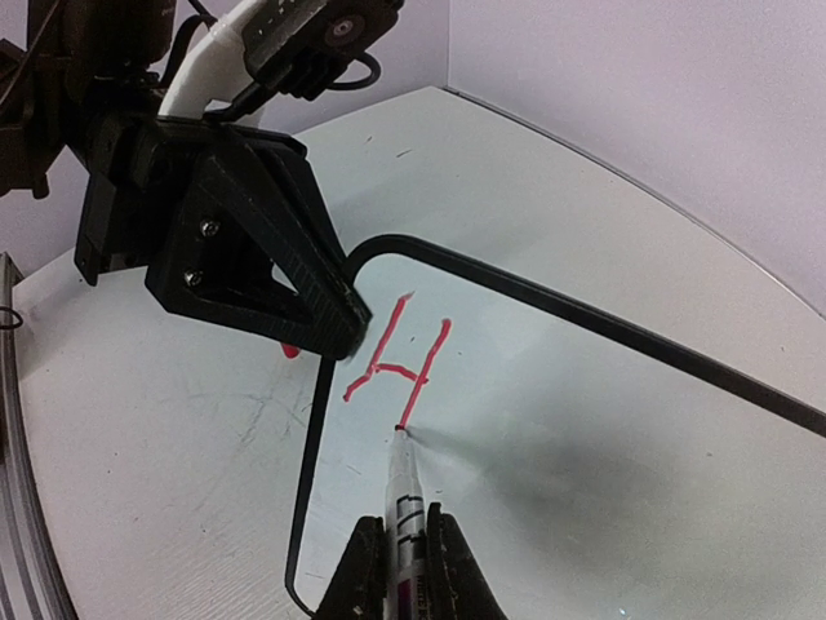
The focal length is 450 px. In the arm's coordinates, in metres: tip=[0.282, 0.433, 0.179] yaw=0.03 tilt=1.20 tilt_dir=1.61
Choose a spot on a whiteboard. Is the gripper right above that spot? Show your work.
Whiteboard: at (614, 487)
Going straight down, the gripper lands at: (414, 598)
Error right in the picture ≈ 0.060 m
Error up in the picture ≈ 0.013 m
Picture right, in the arm's axes = (cos(yaw), sin(yaw)) = (cos(0.03), sin(0.03)) = (1.000, 0.030)
Picture up, in the arm's axes = (-sin(yaw), cos(yaw)) = (-0.030, 1.000)
Move = error right · picture right + error up · picture up = 0.060 · (1.000, 0.030) + 0.013 · (-0.030, 1.000) = (0.060, 0.015) m
Goal = tip + move = (0.282, 0.433) + (0.060, 0.015) = (0.342, 0.448) m
Distance to move = √(0.060² + 0.015²) = 0.062 m
Lined up (within 0.02 m)? 0.062 ≥ 0.02, so no
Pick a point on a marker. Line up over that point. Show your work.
Marker: at (405, 517)
Going straight down, the gripper lands at: (414, 598)
Error right in the picture ≈ -0.002 m
Error up in the picture ≈ 0.002 m
Picture right, in the arm's axes = (cos(yaw), sin(yaw)) = (cos(0.03), sin(0.03)) = (1.000, 0.030)
Picture up, in the arm's axes = (-sin(yaw), cos(yaw)) = (-0.030, 1.000)
Move = error right · picture right + error up · picture up = -0.002 · (1.000, 0.030) + 0.002 · (-0.030, 1.000) = (-0.002, 0.002) m
Goal = tip + move = (0.282, 0.433) + (-0.002, 0.002) = (0.280, 0.435) m
Distance to move = √((-0.002)² + 0.002²) = 0.003 m
Already lined up (within 0.02 m)? 0.003 < 0.02, so yes
